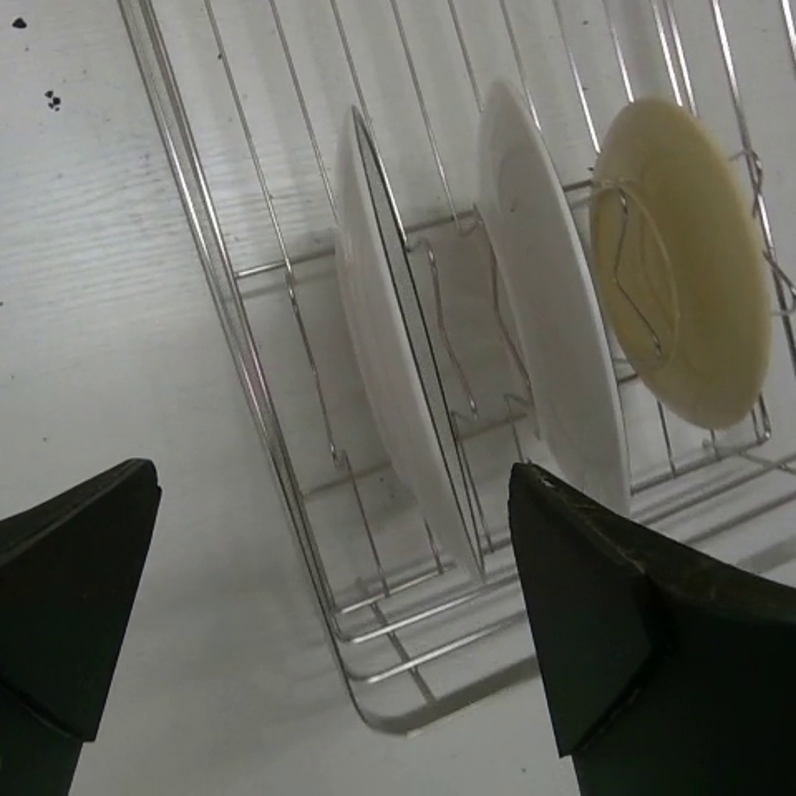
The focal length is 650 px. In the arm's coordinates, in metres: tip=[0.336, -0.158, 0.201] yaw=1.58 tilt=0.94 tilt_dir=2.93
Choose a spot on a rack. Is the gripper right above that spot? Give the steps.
Rack: pixel (425, 642)
Spot straight below the gripper: (238, 444)
Gap right in the picture ≈ 0.103 m
Gap up in the picture ≈ -0.110 m
Picture right, in the arm's axes = (cos(yaw), sin(yaw)) = (cos(1.58), sin(1.58)) = (-0.009, 1.000)
Picture up, in the arm's axes = (-sin(yaw), cos(yaw)) = (-1.000, -0.009)
Move = gap right × picture right + gap up × picture up = 0.103 × (-0.009, 1.000) + (-0.110) × (-1.000, -0.009) = (0.109, 0.104) m
Target = tip + move = (0.336, -0.158) + (0.109, 0.104) = (0.445, -0.054) m
Distance to move = √(0.109² + 0.104²) = 0.151 m
Lined up (within 0.02 m)? 0.151 ≥ 0.02, so no
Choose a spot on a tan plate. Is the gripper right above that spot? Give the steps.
Tan plate: pixel (687, 297)
Spot straight below the gripper: (238, 444)
Gap right in the picture ≈ 0.162 m
Gap up in the picture ≈ 0.062 m
Picture right, in the arm's axes = (cos(yaw), sin(yaw)) = (cos(1.58), sin(1.58)) = (-0.009, 1.000)
Picture up, in the arm's axes = (-sin(yaw), cos(yaw)) = (-1.000, -0.009)
Move = gap right × picture right + gap up × picture up = 0.162 × (-0.009, 1.000) + 0.062 × (-1.000, -0.009) = (-0.063, 0.161) m
Target = tip + move = (0.336, -0.158) + (-0.063, 0.161) = (0.273, 0.003) m
Distance to move = √((-0.063)² + 0.161²) = 0.173 m
Lined up (within 0.02 m)? 0.173 ≥ 0.02, so no
